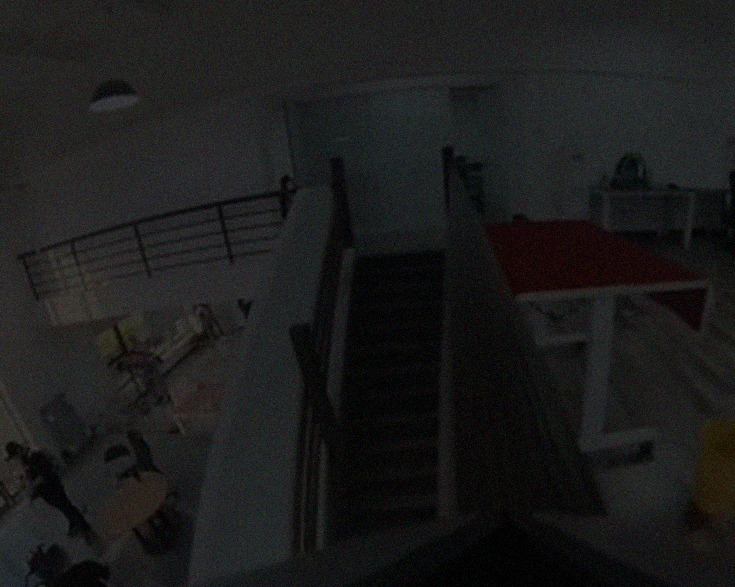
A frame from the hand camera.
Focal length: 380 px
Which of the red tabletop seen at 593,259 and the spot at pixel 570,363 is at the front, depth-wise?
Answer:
red tabletop seen at 593,259
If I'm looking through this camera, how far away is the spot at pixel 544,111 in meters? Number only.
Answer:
3.73
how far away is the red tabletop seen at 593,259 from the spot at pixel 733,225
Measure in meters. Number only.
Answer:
3.30
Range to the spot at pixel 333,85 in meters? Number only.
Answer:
4.23
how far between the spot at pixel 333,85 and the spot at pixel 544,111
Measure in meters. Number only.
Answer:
2.36
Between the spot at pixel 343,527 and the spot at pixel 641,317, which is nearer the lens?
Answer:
spot at pixel 641,317
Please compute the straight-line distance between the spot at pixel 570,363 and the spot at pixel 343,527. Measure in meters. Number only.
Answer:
2.09
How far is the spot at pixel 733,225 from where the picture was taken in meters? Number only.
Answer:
2.63
